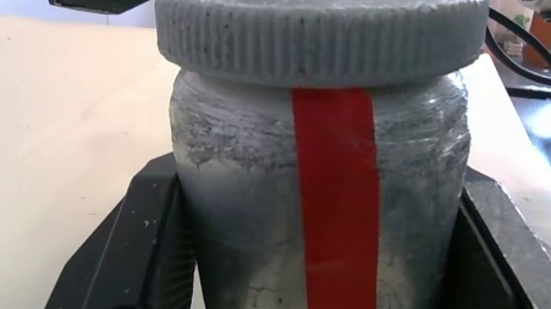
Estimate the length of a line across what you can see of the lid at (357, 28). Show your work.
Actual size: about 4.4 cm
Edge pixels: (156, 28), (484, 28)
Size in pixels = 484 - 156 = 328 px
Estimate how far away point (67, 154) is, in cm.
38.3
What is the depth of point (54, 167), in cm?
36.2
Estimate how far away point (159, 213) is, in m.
0.070
